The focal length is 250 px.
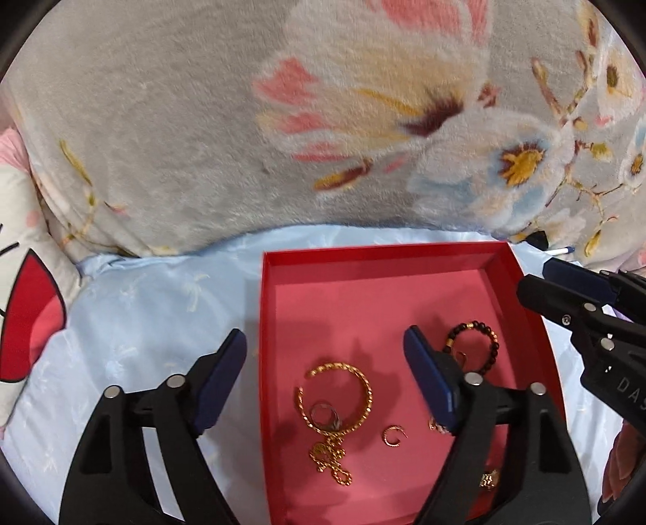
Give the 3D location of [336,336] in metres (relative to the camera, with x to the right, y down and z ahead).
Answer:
(0.011, 0.062, 0.203)

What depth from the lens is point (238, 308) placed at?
0.227m

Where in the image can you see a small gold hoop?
(390, 435)

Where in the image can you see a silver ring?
(323, 416)

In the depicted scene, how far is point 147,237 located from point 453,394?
332mm

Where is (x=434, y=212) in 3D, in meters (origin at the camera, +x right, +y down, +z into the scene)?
(0.127, -0.057, 0.261)

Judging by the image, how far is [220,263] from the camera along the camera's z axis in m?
0.259

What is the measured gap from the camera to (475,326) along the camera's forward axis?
0.203m

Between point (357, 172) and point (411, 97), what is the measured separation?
8.6cm

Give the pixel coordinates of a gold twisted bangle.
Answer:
(365, 383)

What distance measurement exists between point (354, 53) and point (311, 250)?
154 millimetres

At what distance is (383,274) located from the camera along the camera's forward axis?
23.1 cm

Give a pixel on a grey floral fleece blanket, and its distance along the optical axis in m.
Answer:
[201,120], 0.156 m

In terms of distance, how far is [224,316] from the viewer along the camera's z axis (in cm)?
21.9

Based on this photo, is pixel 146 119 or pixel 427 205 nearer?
pixel 146 119

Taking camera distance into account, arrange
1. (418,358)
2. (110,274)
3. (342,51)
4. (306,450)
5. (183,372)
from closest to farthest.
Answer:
(418,358)
(342,51)
(306,450)
(183,372)
(110,274)

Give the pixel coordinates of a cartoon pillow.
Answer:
(24, 306)

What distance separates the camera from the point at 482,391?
0.062m

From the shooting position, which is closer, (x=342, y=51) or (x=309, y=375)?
(x=342, y=51)

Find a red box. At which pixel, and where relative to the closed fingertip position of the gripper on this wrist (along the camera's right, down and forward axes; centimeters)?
(496, 258), offset (18.8, -3.9, 9.1)

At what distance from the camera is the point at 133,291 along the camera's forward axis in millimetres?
228

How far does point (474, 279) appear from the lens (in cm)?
23.6

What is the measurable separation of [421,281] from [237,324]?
18.3cm
